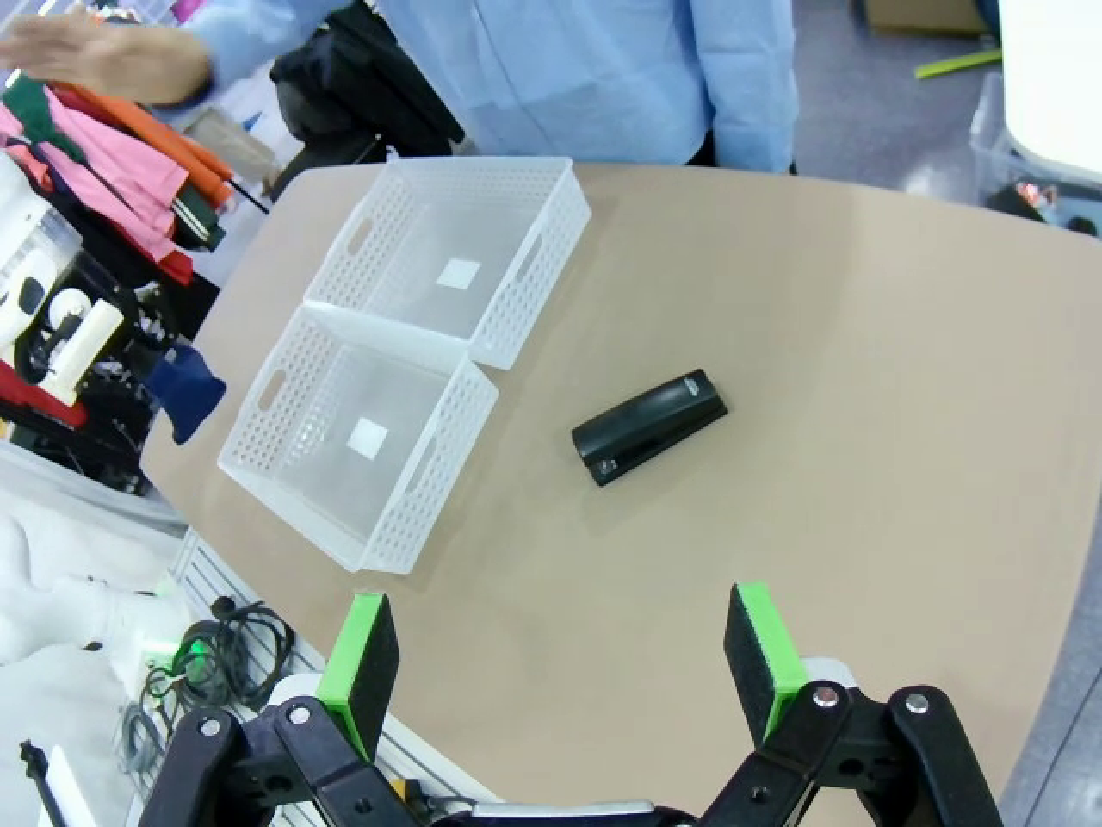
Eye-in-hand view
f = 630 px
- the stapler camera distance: 45.7 centimeters
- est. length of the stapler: 11.3 centimeters
